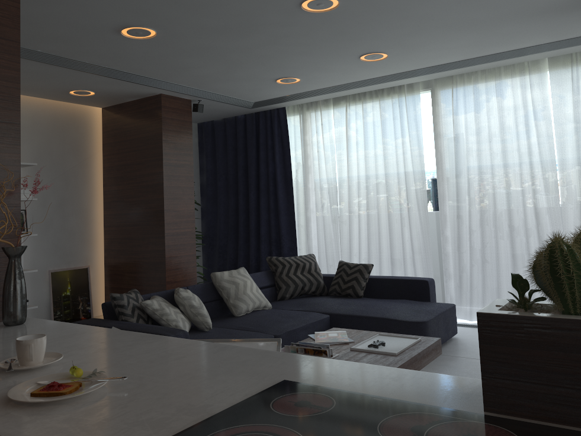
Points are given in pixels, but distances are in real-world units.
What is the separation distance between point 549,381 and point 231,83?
4697 mm

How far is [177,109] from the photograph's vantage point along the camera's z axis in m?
5.77

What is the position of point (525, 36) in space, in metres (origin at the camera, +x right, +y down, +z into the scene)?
(1.94, -1.49, 4.20)

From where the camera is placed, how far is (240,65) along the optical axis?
15.3 feet

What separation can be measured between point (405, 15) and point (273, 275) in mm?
3021

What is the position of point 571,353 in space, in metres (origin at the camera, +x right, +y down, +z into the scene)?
(0.54, 0.26, 1.04)

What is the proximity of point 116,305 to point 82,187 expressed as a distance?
9.32ft

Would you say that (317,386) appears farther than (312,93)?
No

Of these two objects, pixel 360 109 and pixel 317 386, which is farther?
pixel 360 109

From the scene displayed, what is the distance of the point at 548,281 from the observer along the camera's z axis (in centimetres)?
107

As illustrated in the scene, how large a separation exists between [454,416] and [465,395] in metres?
0.14

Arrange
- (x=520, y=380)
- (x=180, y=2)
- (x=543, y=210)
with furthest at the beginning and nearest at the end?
1. (x=543, y=210)
2. (x=180, y=2)
3. (x=520, y=380)

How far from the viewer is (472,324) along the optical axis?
5.36 metres

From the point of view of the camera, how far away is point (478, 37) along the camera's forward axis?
4171mm

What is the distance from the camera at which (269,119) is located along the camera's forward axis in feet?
22.2

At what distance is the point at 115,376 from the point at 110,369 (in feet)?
0.25

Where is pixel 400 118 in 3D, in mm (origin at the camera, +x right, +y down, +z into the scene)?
(1230, -1111, 5799)

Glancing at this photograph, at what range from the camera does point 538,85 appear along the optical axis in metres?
4.98

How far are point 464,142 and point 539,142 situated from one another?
732 mm

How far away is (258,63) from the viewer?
4.62 meters

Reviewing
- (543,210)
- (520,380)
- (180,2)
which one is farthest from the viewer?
(543,210)

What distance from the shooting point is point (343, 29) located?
382 cm
